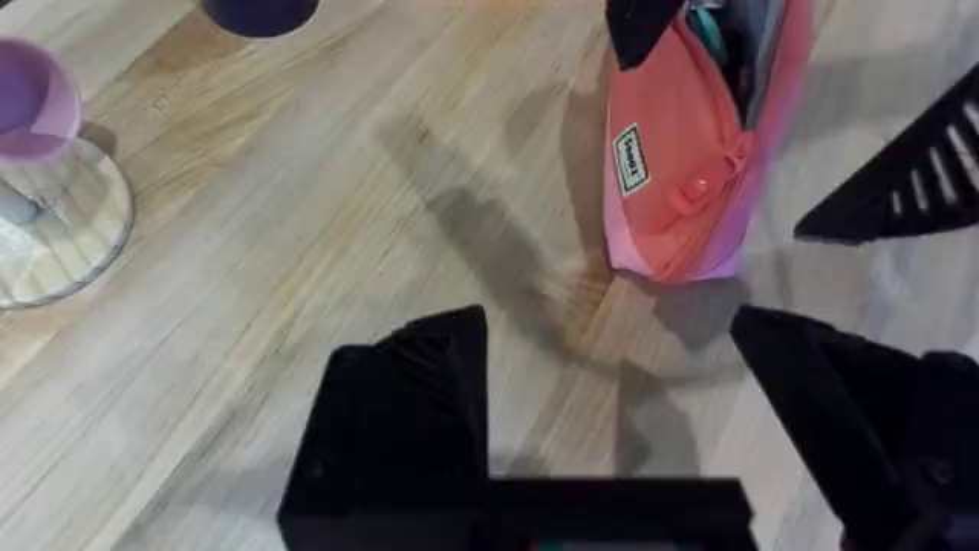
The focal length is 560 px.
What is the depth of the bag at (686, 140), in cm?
30.0
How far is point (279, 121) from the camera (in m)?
0.34
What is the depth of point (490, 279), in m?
0.32
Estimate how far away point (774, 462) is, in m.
0.30
